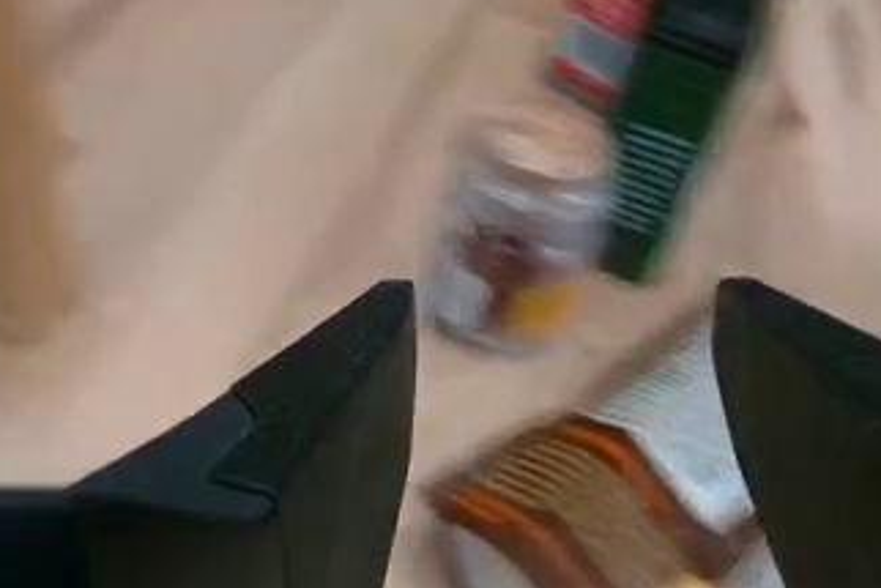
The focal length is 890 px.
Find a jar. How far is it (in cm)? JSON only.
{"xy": [526, 203], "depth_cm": 19.9}
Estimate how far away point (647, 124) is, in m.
0.22
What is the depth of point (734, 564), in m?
0.18
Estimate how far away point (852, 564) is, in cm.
7.3
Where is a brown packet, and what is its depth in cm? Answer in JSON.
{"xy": [600, 510], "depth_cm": 17.8}
